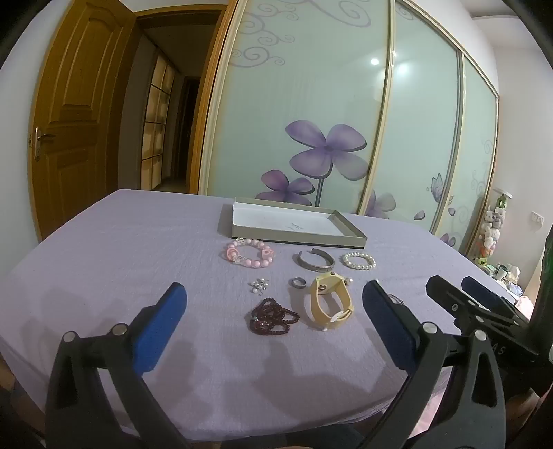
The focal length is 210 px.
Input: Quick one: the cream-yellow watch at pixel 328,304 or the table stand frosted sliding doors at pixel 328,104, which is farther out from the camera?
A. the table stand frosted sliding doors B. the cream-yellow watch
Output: A
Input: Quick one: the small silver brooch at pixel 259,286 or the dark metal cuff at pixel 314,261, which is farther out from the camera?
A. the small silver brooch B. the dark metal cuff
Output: B
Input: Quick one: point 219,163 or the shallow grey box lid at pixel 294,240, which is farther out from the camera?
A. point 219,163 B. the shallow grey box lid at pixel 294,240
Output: A
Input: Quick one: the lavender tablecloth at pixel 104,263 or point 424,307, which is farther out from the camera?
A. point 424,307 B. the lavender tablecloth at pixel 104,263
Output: A
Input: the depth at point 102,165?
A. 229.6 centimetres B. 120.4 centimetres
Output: B
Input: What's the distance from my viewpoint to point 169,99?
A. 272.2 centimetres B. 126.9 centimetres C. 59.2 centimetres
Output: A
